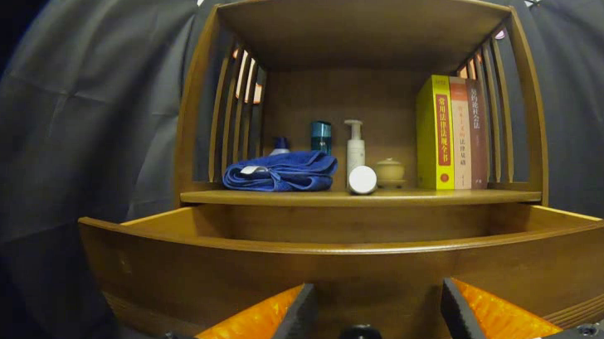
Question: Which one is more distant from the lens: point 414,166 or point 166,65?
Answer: point 166,65

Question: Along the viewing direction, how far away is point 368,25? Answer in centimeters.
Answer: about 47.2 cm

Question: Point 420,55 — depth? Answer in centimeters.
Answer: about 58.2 cm

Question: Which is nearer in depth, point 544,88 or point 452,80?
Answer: point 452,80

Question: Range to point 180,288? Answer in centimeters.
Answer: about 18.5 cm

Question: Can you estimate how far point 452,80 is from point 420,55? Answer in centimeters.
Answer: about 13.7 cm

